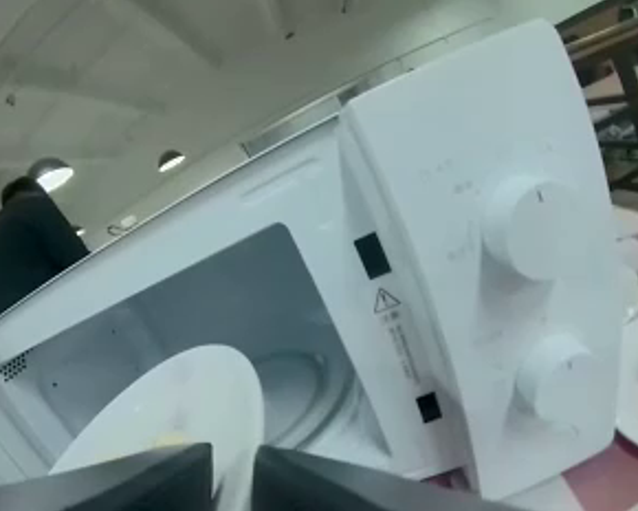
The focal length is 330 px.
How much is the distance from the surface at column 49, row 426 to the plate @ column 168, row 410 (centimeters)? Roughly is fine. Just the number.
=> 19
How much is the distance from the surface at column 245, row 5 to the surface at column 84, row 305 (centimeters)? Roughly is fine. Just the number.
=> 443
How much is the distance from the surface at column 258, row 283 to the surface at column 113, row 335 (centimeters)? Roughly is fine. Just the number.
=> 21
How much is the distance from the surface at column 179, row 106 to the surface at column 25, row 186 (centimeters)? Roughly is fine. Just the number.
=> 439
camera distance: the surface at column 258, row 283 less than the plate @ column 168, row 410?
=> no
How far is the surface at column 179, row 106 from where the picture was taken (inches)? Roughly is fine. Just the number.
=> 180
